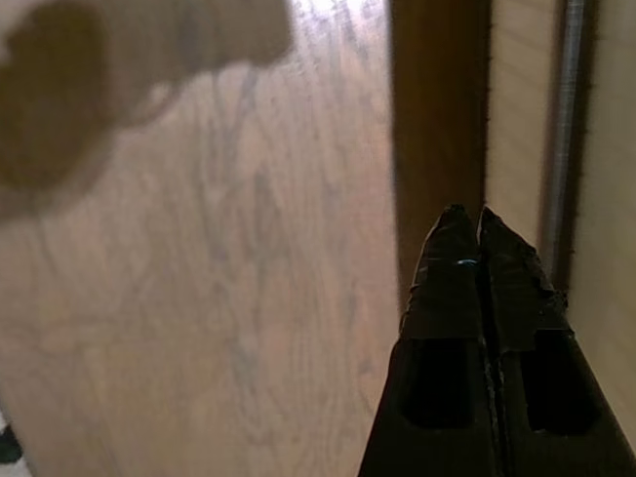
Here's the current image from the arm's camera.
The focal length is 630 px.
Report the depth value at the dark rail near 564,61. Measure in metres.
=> 0.264 m
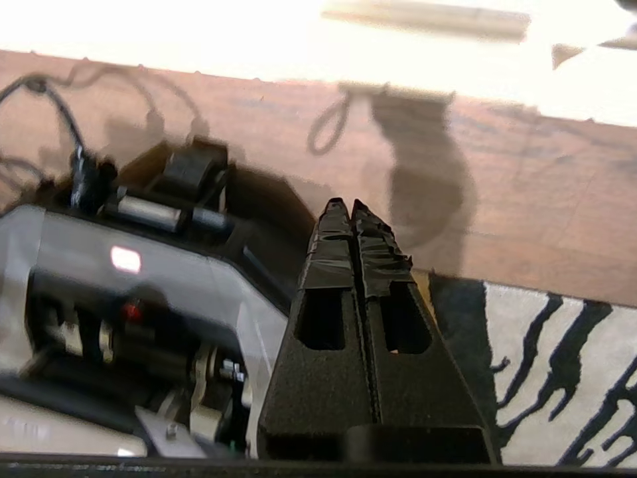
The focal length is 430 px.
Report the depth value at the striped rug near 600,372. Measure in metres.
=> 0.738 m
